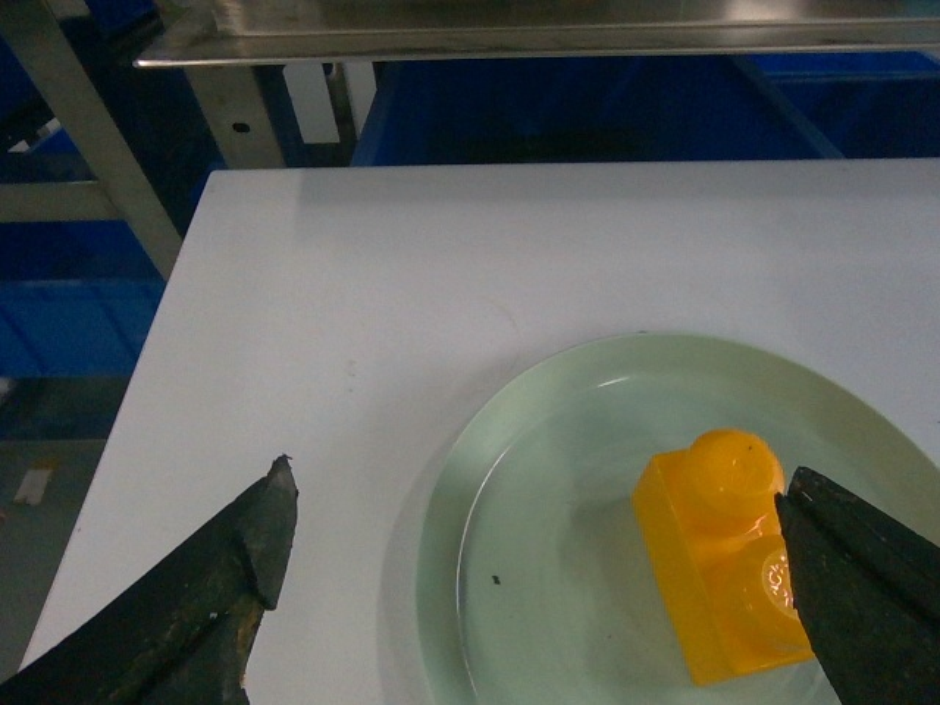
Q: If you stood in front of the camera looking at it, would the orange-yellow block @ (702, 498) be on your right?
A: no
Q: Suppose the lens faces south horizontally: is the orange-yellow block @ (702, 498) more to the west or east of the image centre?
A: west
